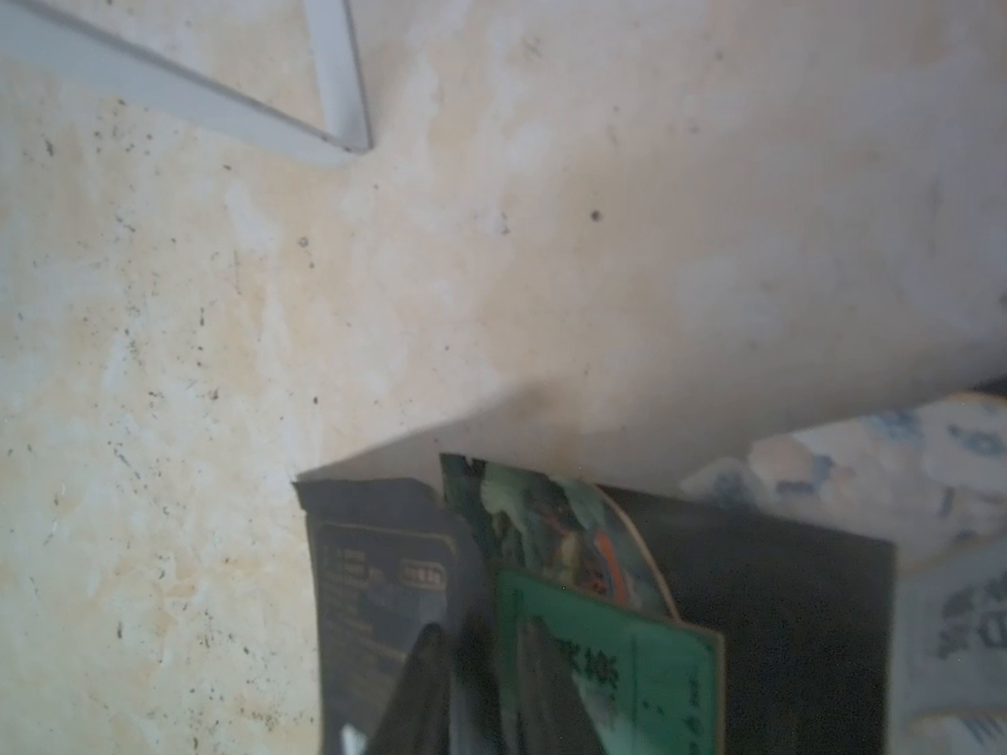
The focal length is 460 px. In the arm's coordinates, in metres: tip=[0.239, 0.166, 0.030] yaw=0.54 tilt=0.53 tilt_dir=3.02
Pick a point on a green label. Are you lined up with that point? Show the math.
Green label: pixel (648, 667)
Where the gripper would land: (489, 632)
Offset right in the picture ≈ 0.031 m
Offset up in the picture ≈ 0.003 m
Picture right, in the arm's axes = (cos(yaw), sin(yaw)) = (cos(0.54), sin(0.54)) = (0.858, 0.514)
Picture up, in the arm's axes = (-sin(yaw), cos(yaw)) = (-0.514, 0.858)
Move = offset right × picture right + offset up × picture up = 0.031 × (0.858, 0.514) + 0.003 × (-0.514, 0.858) = (0.025, 0.019) m
Target = tip + move = (0.239, 0.166) + (0.025, 0.019) = (0.264, 0.185) m
Distance to move = √(0.025² + 0.019²) = 0.031 m
Lined up (within 0.02 m)? 0.031 ≥ 0.02, so no
